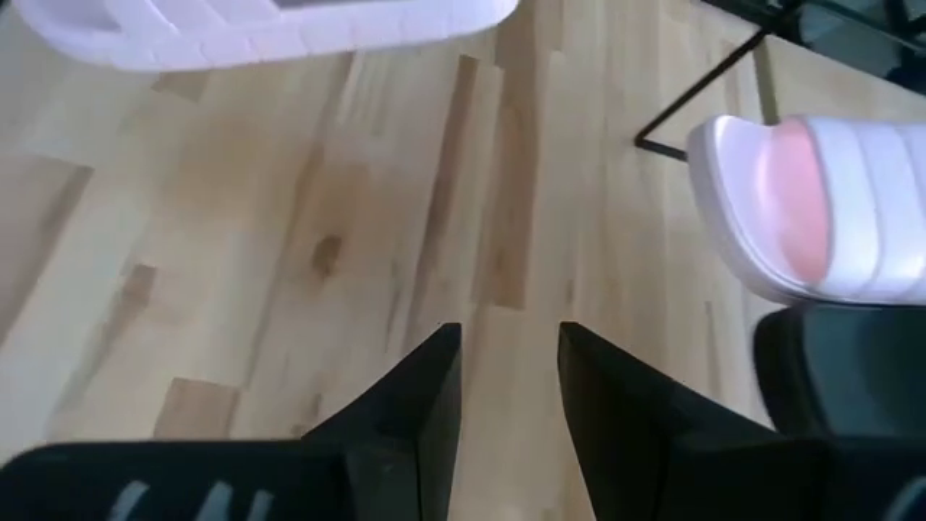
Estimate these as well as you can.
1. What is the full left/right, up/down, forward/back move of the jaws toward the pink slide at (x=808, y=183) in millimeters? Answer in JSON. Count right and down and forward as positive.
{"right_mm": 153, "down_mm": -12, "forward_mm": 132}
